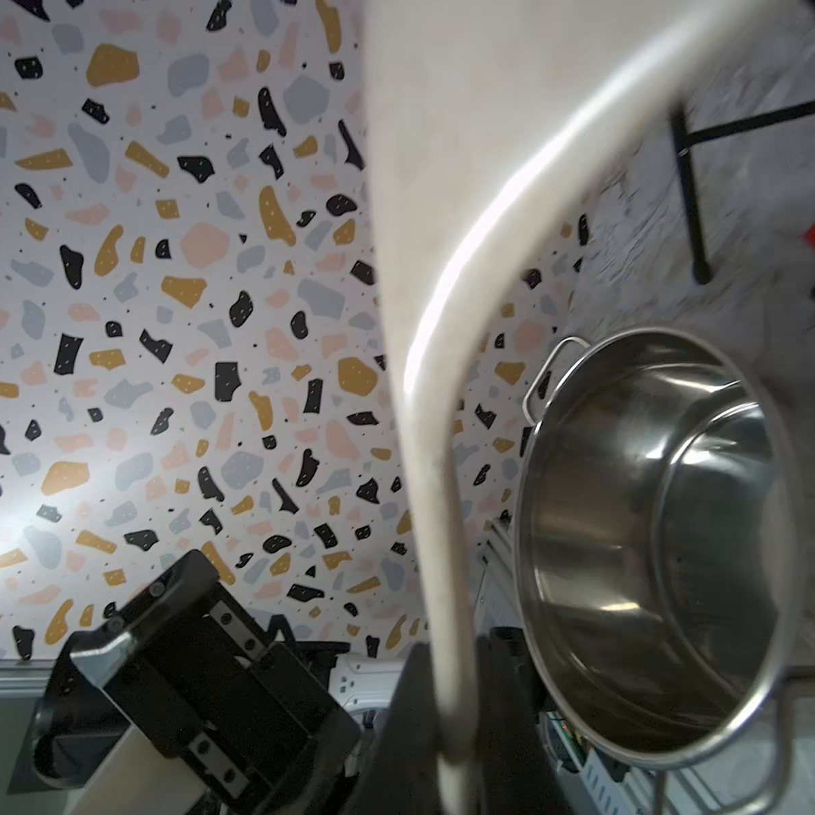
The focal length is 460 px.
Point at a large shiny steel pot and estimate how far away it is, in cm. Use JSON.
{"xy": [744, 564], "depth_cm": 39.5}
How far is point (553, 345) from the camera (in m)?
0.791
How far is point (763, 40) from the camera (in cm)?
47.7
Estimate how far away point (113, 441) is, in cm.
64.5
